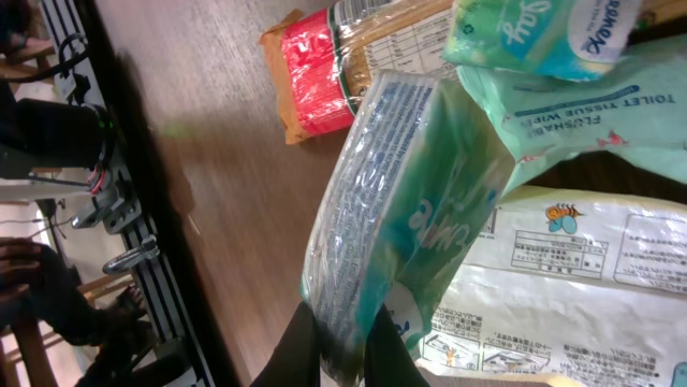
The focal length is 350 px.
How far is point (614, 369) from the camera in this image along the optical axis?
163 mm

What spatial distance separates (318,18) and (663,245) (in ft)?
0.756

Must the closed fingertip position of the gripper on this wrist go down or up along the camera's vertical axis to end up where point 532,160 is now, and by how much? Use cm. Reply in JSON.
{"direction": "up", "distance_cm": 5.1}

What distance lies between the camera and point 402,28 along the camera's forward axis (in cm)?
20.7

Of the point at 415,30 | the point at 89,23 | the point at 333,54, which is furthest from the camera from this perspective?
the point at 89,23

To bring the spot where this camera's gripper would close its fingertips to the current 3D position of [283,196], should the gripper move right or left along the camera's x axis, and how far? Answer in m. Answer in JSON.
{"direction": "left", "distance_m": 0.048}

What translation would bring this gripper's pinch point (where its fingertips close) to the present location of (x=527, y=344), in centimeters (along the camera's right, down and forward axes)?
(9.5, 4.2, 8.0)

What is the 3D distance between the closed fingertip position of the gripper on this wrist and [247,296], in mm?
251

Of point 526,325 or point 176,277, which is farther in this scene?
point 176,277

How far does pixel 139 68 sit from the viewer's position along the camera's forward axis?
37.7cm

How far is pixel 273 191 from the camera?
30.2 cm

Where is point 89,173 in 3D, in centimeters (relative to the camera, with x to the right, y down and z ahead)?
(-26.2, -1.9, 36.1)

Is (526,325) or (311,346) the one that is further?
(526,325)

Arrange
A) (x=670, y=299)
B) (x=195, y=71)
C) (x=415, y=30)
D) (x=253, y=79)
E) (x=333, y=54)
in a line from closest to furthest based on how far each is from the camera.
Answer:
(x=670, y=299) → (x=415, y=30) → (x=333, y=54) → (x=253, y=79) → (x=195, y=71)

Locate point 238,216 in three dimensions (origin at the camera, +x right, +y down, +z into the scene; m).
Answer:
(-0.094, 0.022, 0.322)

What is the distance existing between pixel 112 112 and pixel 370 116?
1.236 ft

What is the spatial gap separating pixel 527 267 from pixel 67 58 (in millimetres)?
491

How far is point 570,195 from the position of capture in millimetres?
174

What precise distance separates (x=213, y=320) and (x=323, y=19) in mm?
292

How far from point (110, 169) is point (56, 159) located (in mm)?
46

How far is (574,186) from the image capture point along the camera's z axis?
0.663 ft

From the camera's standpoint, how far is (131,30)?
38.0cm

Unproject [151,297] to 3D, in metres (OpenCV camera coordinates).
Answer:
(-0.197, 0.109, 0.361)

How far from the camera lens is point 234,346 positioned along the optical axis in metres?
0.334

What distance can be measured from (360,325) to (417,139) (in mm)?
43

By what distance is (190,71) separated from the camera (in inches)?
13.42

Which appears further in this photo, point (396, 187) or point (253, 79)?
point (253, 79)
